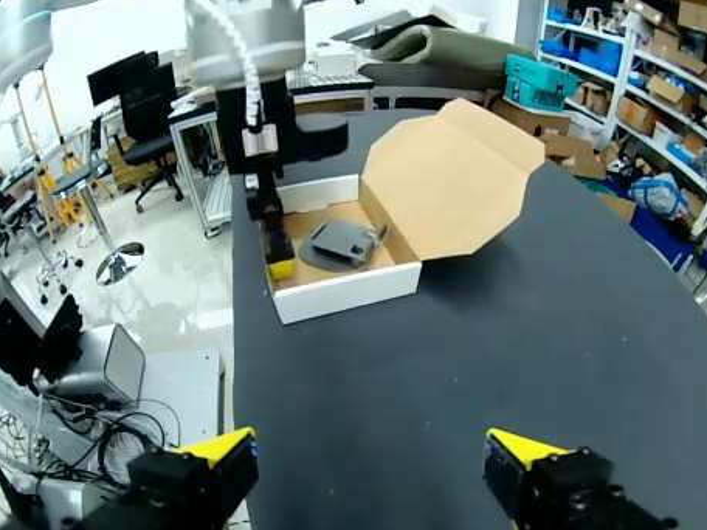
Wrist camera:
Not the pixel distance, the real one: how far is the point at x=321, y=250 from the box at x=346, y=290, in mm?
93 mm.

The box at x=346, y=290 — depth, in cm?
30.5 cm.

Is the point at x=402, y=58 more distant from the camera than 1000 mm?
Yes.

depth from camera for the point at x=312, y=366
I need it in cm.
27.7 cm.

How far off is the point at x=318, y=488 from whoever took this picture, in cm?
19.7 cm.

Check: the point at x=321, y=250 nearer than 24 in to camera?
Yes.

